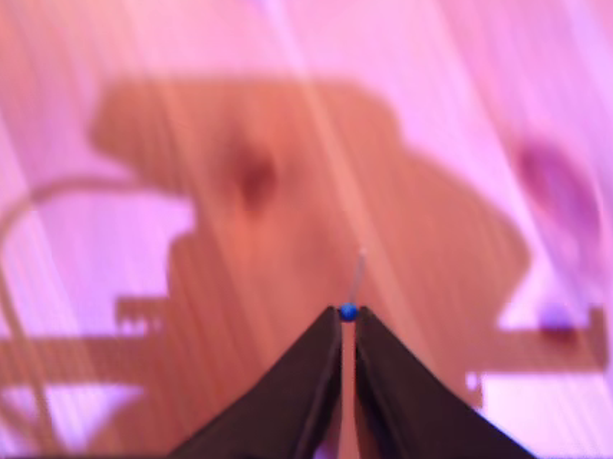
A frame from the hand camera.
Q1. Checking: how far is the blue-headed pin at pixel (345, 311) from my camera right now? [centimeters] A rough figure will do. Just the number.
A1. 13

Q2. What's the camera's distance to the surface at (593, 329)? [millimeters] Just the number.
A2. 198

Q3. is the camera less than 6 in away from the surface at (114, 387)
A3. No.

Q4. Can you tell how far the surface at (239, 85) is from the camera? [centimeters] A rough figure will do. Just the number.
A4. 20

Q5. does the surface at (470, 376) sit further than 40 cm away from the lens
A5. No.

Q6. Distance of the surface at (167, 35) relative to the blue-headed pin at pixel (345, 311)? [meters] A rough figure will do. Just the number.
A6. 0.12

